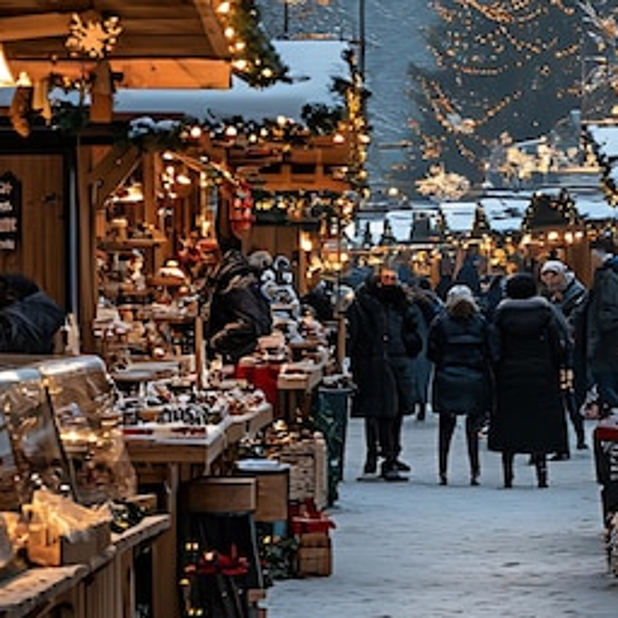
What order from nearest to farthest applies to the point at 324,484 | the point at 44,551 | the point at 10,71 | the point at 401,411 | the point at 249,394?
the point at 44,551 → the point at 10,71 → the point at 249,394 → the point at 324,484 → the point at 401,411

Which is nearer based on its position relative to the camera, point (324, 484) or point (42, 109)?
point (42, 109)

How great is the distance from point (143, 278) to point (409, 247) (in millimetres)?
29806

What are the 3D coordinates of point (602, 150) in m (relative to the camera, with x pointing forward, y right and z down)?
(34.18, 3.89, -2.10)

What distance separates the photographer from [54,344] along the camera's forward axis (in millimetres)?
13690

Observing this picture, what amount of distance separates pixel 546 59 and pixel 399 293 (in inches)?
1417

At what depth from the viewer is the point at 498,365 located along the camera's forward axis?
71.3 feet

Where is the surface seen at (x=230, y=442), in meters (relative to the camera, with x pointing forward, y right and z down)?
(12.16, -0.37, 0.63)

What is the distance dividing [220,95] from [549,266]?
32.8 ft

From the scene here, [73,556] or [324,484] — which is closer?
[73,556]

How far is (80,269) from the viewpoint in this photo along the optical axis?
16.4 metres

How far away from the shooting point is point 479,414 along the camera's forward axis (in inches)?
918

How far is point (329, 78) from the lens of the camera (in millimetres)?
18703

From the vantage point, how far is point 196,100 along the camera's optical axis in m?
16.9

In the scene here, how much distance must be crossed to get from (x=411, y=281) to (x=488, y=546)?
95.0 ft

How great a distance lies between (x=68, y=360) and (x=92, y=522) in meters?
0.93

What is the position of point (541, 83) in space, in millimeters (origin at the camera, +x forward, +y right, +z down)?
(58887, 5314, -5154)

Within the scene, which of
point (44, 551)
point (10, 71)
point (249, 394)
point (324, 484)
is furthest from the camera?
point (324, 484)

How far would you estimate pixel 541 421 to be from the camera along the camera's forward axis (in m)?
22.2

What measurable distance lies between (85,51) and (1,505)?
3.24 metres

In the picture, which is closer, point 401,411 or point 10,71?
point 10,71

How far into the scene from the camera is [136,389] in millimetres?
14561

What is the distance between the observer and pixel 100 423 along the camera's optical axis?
8.64 meters
